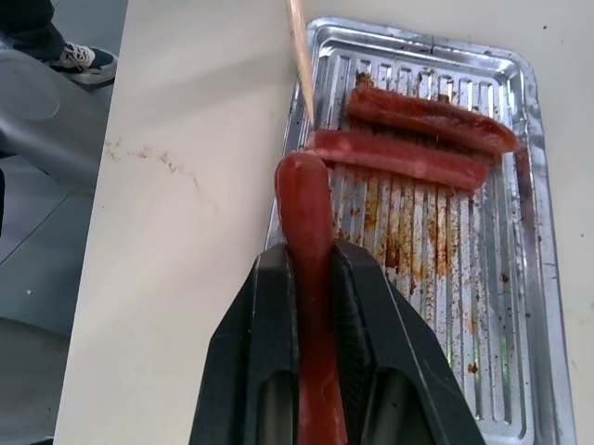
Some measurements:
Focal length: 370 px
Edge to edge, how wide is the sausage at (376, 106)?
0.7 inches.
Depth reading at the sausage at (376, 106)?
7.8 inches.
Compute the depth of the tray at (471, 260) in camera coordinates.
7.6 inches.
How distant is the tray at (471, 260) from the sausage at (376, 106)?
3.8 inches.
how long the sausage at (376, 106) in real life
3.7 inches.
